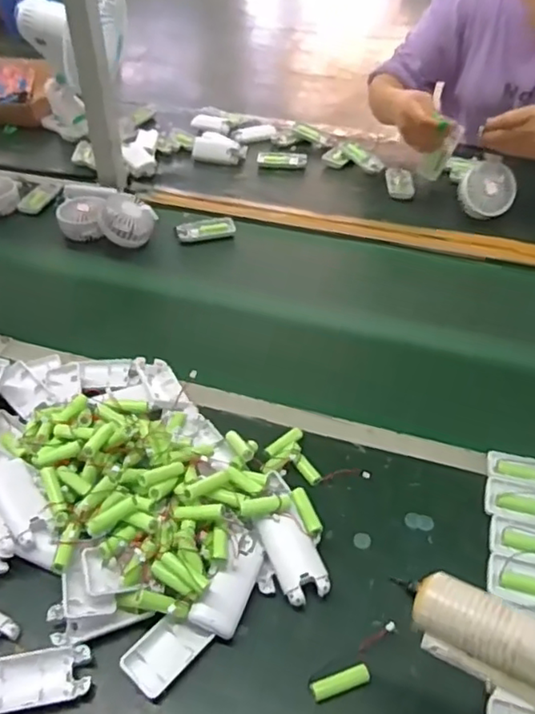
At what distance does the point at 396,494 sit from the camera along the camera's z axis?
0.663 metres

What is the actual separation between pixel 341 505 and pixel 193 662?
222 mm

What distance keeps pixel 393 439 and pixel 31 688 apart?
458 millimetres

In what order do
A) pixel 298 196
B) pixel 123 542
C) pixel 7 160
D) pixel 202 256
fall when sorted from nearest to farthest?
pixel 123 542, pixel 202 256, pixel 298 196, pixel 7 160

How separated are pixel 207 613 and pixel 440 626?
0.230 m

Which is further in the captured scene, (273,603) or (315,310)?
(315,310)

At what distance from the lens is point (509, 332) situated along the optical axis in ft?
3.827

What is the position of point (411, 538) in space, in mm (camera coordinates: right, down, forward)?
(147, 188, 625)

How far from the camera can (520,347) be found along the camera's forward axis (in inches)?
45.92

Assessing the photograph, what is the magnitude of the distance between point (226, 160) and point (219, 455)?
0.777 meters

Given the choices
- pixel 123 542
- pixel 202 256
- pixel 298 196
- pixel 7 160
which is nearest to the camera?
pixel 123 542

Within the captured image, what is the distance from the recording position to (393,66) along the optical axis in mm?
1290

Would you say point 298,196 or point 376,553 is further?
point 298,196

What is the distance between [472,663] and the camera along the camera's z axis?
0.385m

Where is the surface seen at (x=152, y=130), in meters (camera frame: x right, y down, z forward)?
(-0.246, -0.480, 1.333)

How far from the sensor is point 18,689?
51.1 cm

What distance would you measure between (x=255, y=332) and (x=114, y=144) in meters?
0.429

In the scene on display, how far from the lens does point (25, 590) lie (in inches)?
23.84

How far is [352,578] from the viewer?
0.592 metres

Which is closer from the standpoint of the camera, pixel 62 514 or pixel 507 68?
pixel 62 514

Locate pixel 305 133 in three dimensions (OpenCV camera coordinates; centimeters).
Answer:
(7.9, -47.3, 134.5)

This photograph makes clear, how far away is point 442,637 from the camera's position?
39.3 cm

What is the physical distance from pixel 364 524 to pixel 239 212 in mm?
655
